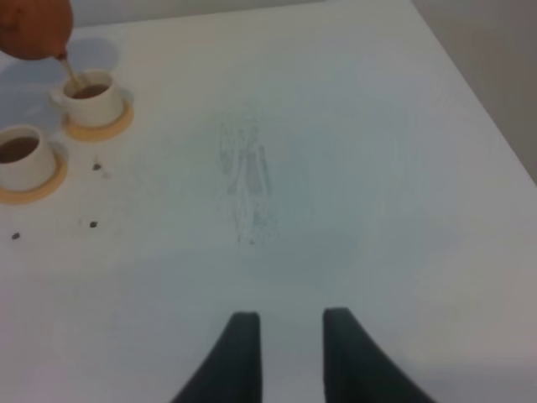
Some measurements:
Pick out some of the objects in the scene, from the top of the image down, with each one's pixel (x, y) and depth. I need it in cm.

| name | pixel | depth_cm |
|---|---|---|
| white coffee cup | [103, 109] | 50.7 |
| round wooden coaster | [75, 131] | 52.4 |
| white coffee cup | [18, 172] | 44.5 |
| round wooden coaster | [56, 185] | 47.8 |

